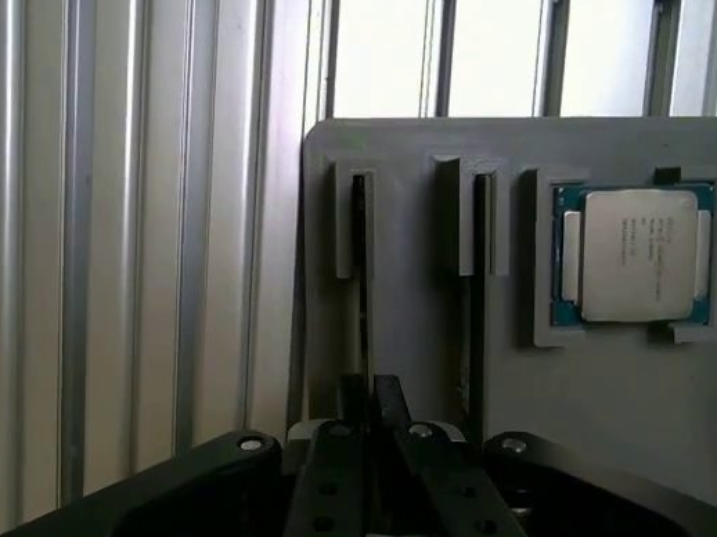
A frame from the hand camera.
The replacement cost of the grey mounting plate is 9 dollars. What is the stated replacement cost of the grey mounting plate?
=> 9 dollars
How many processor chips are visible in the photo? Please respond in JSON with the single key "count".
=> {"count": 1}
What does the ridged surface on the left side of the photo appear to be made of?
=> Metal, possibly aluminium
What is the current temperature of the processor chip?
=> The temperature of the processor chip cannot be determined from the photo.
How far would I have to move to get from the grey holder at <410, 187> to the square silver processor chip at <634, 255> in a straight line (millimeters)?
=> 74 millimeters
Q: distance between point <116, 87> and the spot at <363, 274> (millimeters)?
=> 104 millimeters
